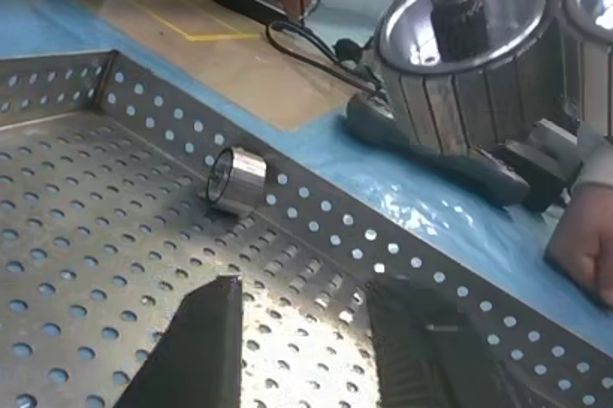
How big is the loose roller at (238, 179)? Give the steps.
Physical size ≈ 3.6 cm
Edges: (228, 213), (248, 151)
Size in pixels = √((248 − 228)² + (213 − 151)²) = 65 px
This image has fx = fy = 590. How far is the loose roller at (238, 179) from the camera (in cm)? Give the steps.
Depth = focal length × physical size ÷ size in pixels = 590 × 3.6 ÷ 65 = 32.7 cm
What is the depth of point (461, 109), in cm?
13.8
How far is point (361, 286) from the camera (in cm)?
32.4
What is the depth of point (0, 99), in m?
0.280
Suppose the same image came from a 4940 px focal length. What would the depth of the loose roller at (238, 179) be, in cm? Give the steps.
Depth = focal length × physical size ÷ size in pixels = 4940 × 3.6 ÷ 65 = 273.6 cm
